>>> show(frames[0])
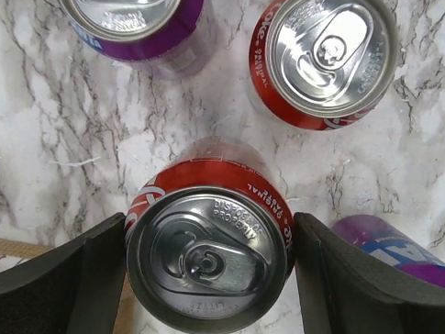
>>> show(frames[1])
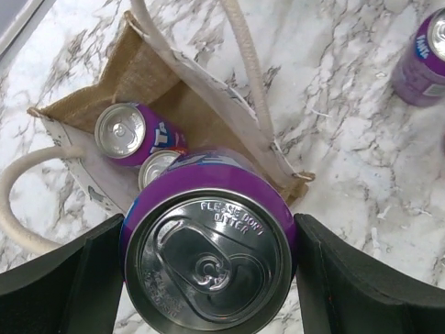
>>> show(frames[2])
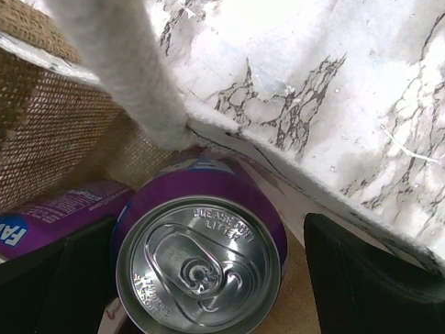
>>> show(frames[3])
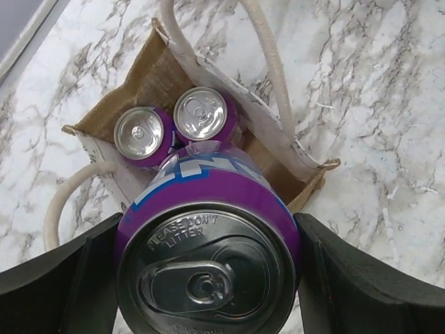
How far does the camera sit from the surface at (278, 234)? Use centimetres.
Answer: 11.2 centimeters
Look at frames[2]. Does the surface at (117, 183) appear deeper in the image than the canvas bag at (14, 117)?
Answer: yes
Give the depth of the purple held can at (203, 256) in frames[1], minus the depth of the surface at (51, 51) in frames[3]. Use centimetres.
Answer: -44.2 centimeters
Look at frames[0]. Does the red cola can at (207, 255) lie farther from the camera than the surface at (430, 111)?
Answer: no
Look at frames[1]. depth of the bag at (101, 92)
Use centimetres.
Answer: 32.7 centimeters
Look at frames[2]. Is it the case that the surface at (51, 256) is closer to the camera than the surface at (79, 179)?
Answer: yes
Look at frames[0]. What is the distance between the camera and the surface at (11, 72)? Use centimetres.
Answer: 26.7 centimeters
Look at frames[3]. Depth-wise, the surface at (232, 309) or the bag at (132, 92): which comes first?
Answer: the surface at (232, 309)
